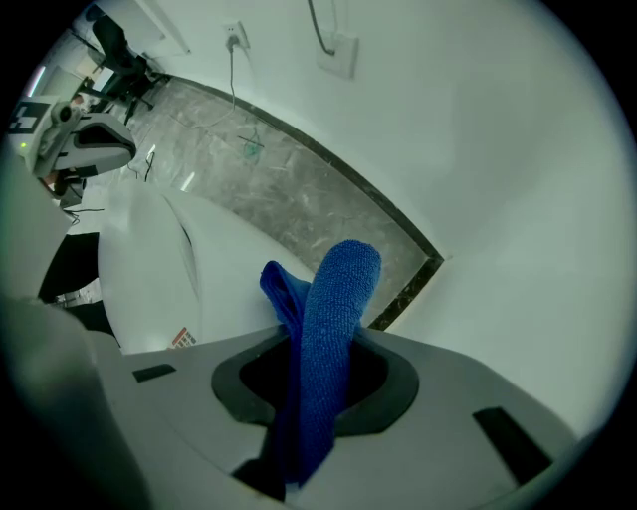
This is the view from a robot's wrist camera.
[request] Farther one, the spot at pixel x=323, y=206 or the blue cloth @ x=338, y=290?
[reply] spot at pixel x=323, y=206
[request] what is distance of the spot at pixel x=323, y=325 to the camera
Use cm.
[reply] 8
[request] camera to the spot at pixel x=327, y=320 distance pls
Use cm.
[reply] 8
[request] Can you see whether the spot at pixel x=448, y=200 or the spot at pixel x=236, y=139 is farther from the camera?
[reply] spot at pixel x=236, y=139
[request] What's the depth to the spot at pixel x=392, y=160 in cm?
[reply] 33
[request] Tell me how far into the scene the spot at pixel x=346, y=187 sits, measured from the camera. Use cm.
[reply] 56
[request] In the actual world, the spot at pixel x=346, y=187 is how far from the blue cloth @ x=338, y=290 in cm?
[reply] 56
